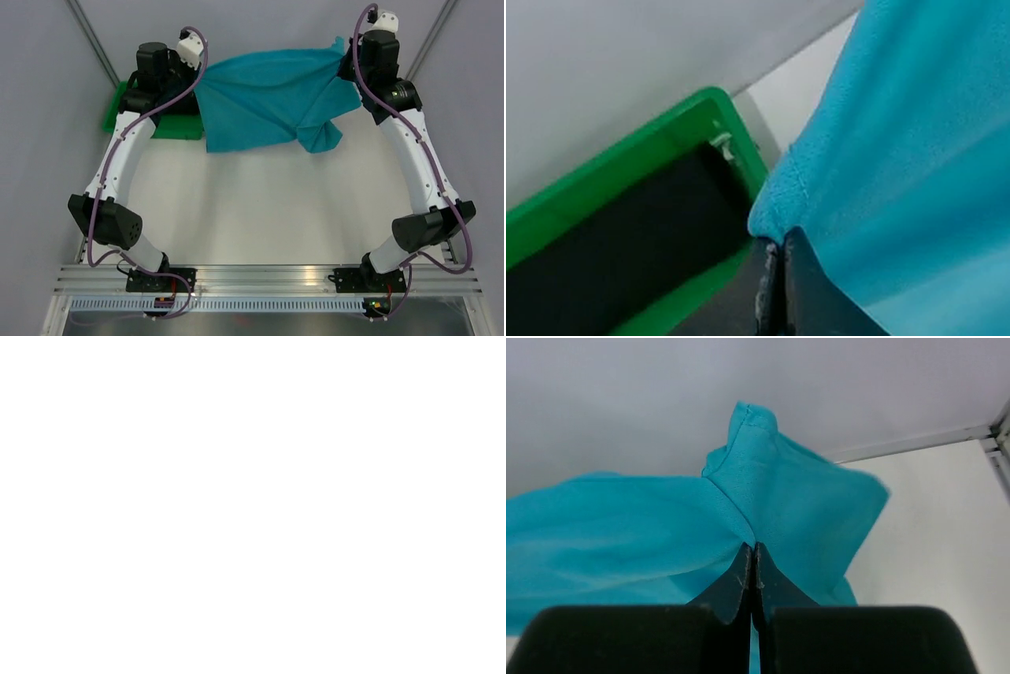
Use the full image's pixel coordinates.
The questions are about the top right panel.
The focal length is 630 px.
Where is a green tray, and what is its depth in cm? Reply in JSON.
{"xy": [551, 213], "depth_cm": 54.6}
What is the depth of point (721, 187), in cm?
49.6
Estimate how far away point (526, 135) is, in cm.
53.9
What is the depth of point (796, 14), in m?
0.59
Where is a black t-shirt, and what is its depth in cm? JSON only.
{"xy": [585, 263], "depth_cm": 51.4}
